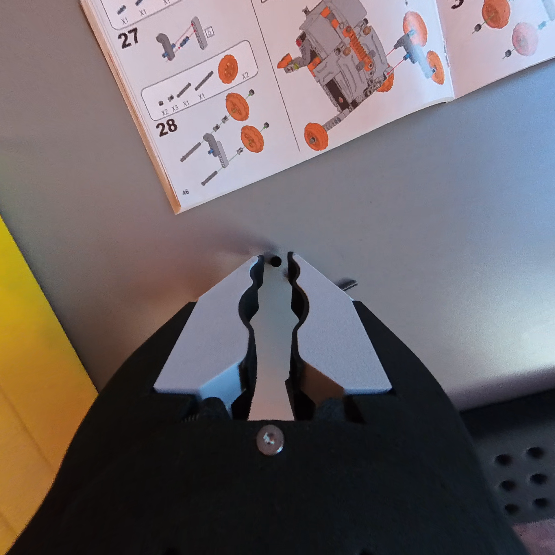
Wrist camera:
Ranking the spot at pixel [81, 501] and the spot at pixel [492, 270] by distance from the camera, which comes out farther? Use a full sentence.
Measured from the camera, the farther of the spot at pixel [81, 501] and the spot at pixel [492, 270] is the spot at pixel [492, 270].
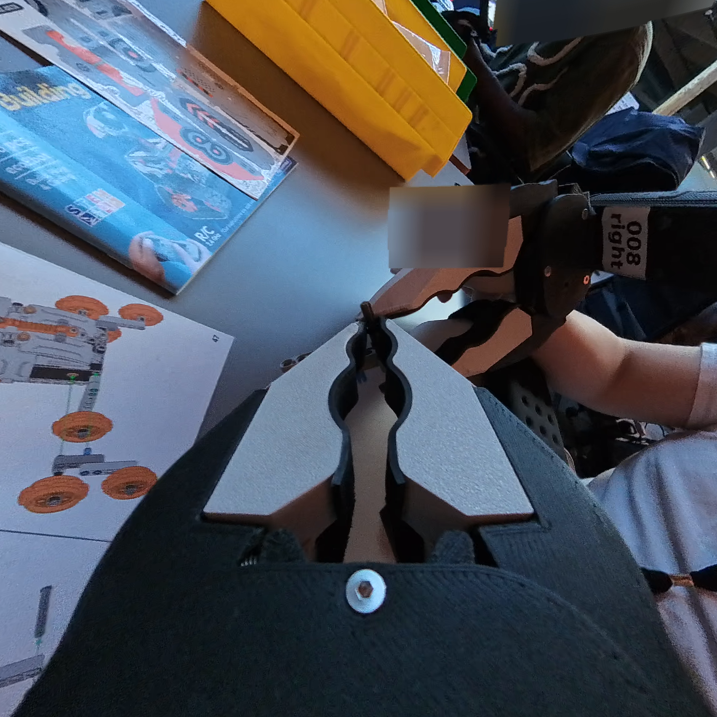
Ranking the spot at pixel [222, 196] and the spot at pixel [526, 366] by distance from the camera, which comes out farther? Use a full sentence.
Measured from the camera, the farther of the spot at pixel [222, 196] and the spot at pixel [526, 366] is the spot at pixel [526, 366].
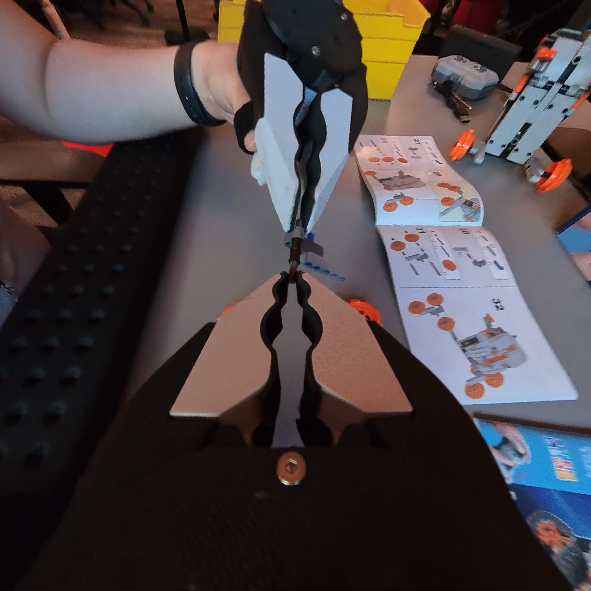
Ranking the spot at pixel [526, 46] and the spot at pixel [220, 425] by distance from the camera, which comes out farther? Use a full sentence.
Measured from the camera, the farther of the spot at pixel [526, 46] and the spot at pixel [220, 425] is the spot at pixel [526, 46].
